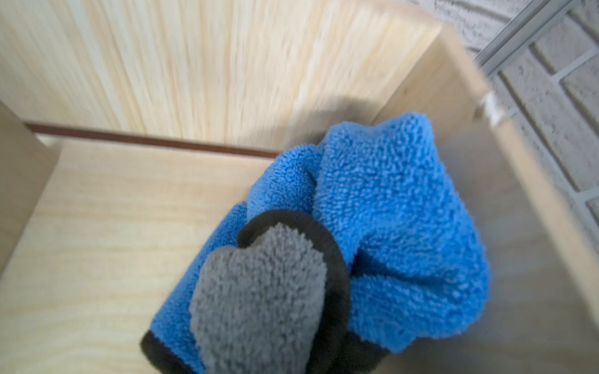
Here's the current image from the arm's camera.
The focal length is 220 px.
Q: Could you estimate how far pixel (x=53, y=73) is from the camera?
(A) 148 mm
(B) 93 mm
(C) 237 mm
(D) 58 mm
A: B
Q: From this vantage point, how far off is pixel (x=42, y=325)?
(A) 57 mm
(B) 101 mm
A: B
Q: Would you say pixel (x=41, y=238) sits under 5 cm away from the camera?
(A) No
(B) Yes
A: A
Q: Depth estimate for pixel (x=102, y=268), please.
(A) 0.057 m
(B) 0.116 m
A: B
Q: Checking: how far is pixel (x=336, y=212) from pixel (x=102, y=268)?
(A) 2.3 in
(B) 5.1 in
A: B
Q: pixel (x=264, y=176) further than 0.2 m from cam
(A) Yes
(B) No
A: B
